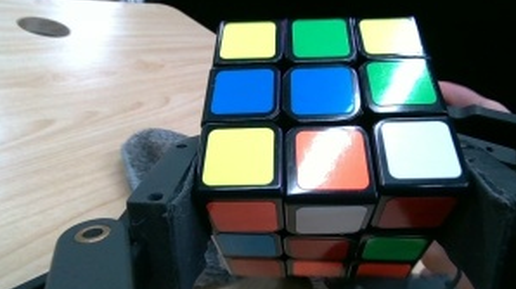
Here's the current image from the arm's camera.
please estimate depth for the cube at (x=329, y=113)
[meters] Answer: Approximately 0.088 meters.
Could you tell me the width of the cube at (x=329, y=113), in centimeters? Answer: That'd be about 5.7 centimeters.
